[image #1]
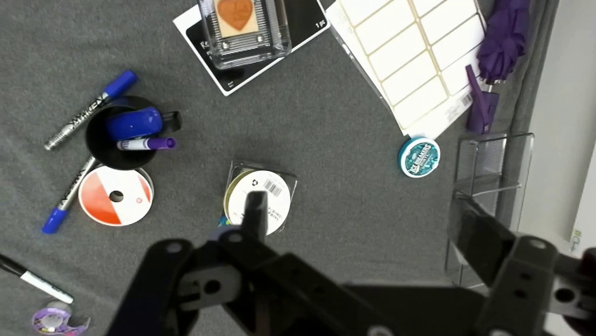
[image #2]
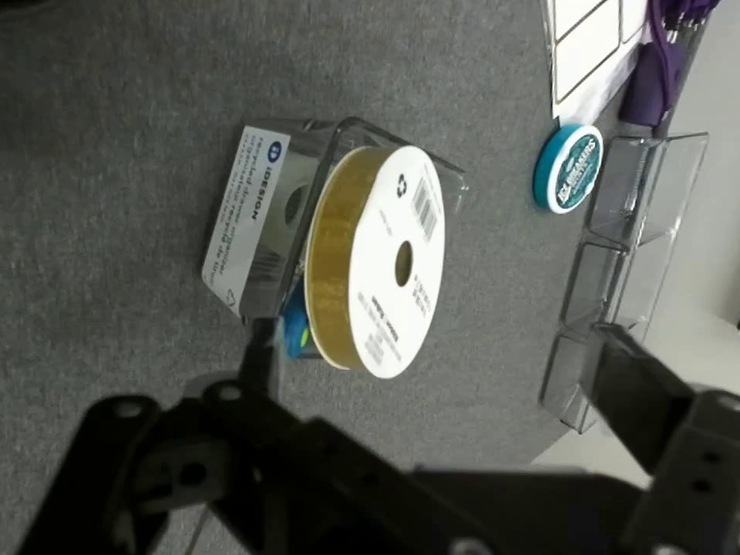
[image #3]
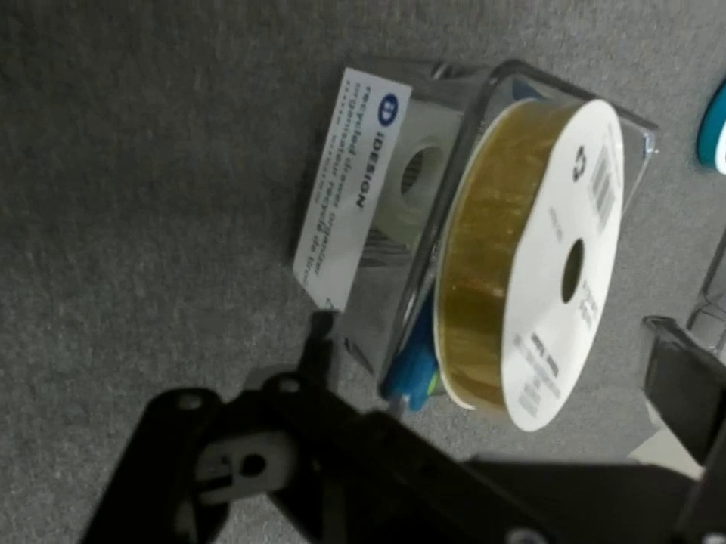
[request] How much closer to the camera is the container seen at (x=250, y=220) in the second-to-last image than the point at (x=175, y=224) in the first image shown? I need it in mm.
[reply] 332 millimeters
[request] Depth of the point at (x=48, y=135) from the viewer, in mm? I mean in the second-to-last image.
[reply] Around 210 millimeters
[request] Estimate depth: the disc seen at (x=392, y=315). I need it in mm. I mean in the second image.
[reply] Around 236 millimeters
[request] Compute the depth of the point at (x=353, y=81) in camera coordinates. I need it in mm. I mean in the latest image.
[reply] Around 187 millimeters
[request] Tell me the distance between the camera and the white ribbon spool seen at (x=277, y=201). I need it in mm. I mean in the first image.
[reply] Around 516 millimeters
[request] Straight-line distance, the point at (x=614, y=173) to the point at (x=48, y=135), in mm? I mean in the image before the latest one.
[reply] Around 530 millimeters
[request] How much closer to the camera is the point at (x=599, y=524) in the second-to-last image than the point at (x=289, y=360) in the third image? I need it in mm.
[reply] 157 millimeters
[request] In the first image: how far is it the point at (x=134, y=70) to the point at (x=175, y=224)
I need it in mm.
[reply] Around 252 millimeters
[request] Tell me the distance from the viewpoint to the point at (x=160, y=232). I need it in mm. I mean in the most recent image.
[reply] Around 184 millimeters
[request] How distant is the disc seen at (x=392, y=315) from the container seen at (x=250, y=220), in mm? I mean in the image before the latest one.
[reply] Around 75 millimeters
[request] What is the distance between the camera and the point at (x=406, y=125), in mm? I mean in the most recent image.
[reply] Around 159 millimeters
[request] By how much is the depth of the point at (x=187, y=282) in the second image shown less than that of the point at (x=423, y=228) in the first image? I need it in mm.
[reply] 458 millimeters
